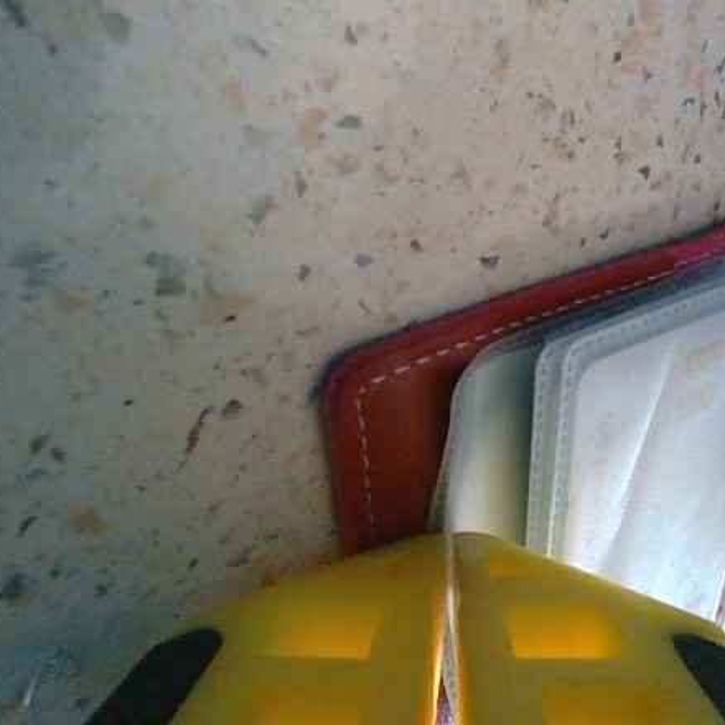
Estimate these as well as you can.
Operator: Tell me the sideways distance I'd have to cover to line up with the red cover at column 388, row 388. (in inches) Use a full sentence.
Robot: Measured sideways from the fingers, the position of the red cover at column 388, row 388 is 0.3 in left.
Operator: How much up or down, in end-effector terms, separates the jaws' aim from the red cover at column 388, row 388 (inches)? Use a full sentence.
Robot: In gripper coordinates, the vertical delta from the gripper's pointing axis to the red cover at column 388, row 388 is 1.3 in up.
